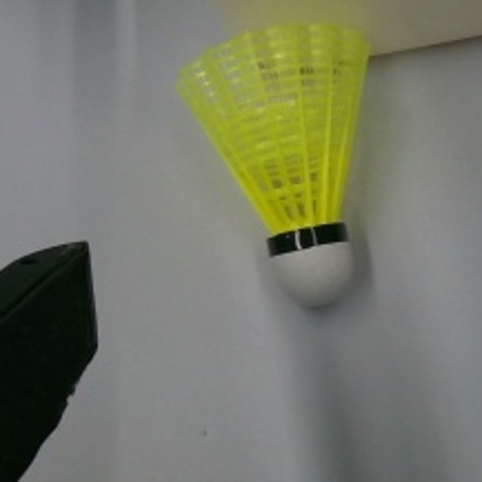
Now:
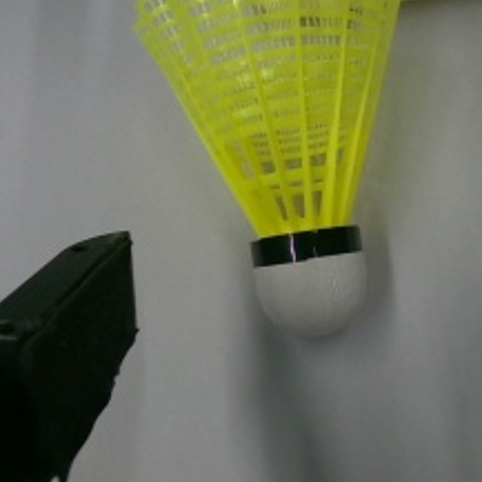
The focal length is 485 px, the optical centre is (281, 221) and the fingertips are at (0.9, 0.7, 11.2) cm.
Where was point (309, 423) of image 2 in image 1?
[319, 371]
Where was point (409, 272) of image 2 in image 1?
[384, 256]
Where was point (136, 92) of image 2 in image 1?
[162, 129]
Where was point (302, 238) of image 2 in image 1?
[304, 232]
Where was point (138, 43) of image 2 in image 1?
[178, 98]
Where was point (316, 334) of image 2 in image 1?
[317, 304]
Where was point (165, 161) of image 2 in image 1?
[190, 181]
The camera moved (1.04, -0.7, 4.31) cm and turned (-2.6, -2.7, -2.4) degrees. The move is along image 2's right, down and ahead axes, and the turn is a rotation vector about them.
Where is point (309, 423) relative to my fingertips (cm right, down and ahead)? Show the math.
In image 1: (319, 371)
Lens distortion: small
Corrected for the turn = (319, 371) rotated by (2.6, 2.7, 2.4) degrees = (336, 350)
Parallax in y = 350 - 423 = -73 px
Pixels from centre = 350 - 221 = 129 px
Depth = (focal length * move down - pixels from centre * move ahead) / parallax = (485 * (-0.7) - 129 * 4.31) / (-73) = (-339.5 - 555.99) / (-73) = -895.49 / (-73) = 12.3 cm
Right of the camera = (x - centre x) * depth / focal length = (309 - 281) * 12.3 / 485 = 0.7 cm
Down from the camera = (y - centre y) * depth / focal length = (423 - 221) * 12.3 / 485 = 5.1 cm
Offset = (right, down, depth) - fingertips = (0.7, 5.1, 12.3) - (0.9, 0.7, 11.2) = (-0.2, 4.4, 1.1) cm
Would the fingertips close on that exact spot? no
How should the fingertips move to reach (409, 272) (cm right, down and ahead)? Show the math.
In image 1: (384, 256)
Lens distortion: small
Corrected for the turn = (384, 256) rotated by (2.6, 2.7, 2.4) degrees = (407, 239)
Parallax in y = 239 - 272 = -33 px
Pixels from centre = 239 - 221 = 18 px
Depth = (focal length * move down - pixels from centre * move ahead) / parallax = (485 * (-0.7) - 18 * 4.31) / (-33) = (-339.5 - 77.58) / (-33) = -417.08 / (-33) = 12.6 cm
Right of the camera = (x - centre x) * depth / focal length = (409 - 281) * 12.6 / 485 = 3.3 cm
Down from the camera = (y - centre y) * depth / focal length = (272 - 221) * 12.6 / 485 = 1.3 cm
Offset = (right, down, depth) - fingertips = (3.3, 1.3, 12.6) - (0.9, 0.7, 11.2) = (2.4, 0.6, 1.4) cm
Would the fingertips close on that exact spot? maybe
